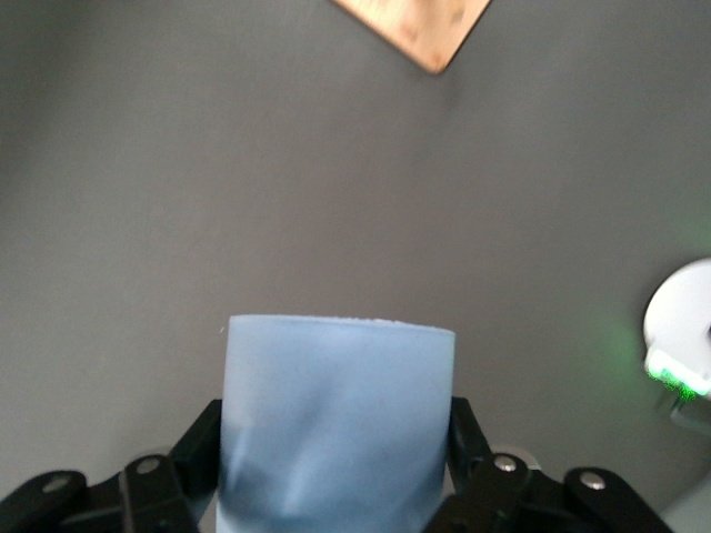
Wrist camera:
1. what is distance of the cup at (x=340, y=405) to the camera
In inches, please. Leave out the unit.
4.4
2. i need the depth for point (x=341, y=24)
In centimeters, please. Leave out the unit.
46.9
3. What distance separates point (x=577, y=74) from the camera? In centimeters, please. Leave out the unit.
48.4
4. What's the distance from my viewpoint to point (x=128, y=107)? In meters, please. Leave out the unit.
0.492
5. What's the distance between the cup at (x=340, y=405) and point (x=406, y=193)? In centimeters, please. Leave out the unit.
43.2
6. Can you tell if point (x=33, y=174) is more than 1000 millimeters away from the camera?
Nope
